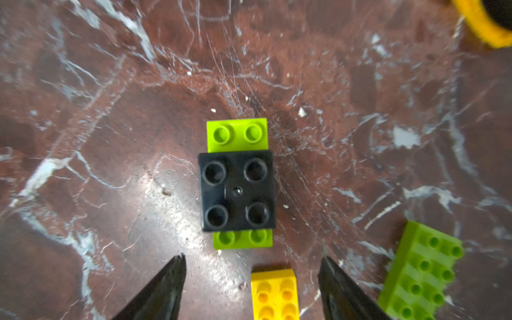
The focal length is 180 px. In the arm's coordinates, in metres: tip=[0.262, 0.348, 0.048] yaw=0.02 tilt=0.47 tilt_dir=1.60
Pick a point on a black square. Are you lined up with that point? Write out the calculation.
Black square: pixel (237, 175)
Where the gripper would land: (252, 233)
Offset right in the image ~ -0.006 m
Offset up in the image ~ 0.044 m
Image right, in the arm's axes = (cos(yaw), sin(yaw)) = (cos(0.02), sin(0.02)) = (1.000, 0.020)
Image up, in the arm's axes = (-sin(yaw), cos(yaw)) = (-0.020, 1.000)
Move = offset right * image right + offset up * image up = -0.006 * (1.000, 0.020) + 0.044 * (-0.020, 1.000) = (-0.007, 0.044) m
New position = tip + move = (0.262, 0.348) + (-0.007, 0.044) = (0.255, 0.392) m
Length of the move = sqrt((-0.007)**2 + 0.044**2) = 0.045 m
Lined up (within 0.02 m)? 0.045 >= 0.02, so no
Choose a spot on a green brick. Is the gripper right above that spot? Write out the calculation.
Green brick: pixel (429, 251)
Where the gripper would land: (252, 233)
Offset right in the image ~ 0.122 m
Offset up in the image ~ -0.007 m
Image right, in the arm's axes = (cos(yaw), sin(yaw)) = (cos(0.02), sin(0.02)) = (1.000, 0.020)
Image up, in the arm's axes = (-sin(yaw), cos(yaw)) = (-0.020, 1.000)
Move = offset right * image right + offset up * image up = 0.122 * (1.000, 0.020) + (-0.007) * (-0.020, 1.000) = (0.122, -0.005) m
New position = tip + move = (0.262, 0.348) + (0.122, -0.005) = (0.384, 0.343) m
Length of the move = sqrt(0.122**2 + (-0.005)**2) = 0.122 m
Lined up (within 0.02 m)? 0.122 >= 0.02, so no
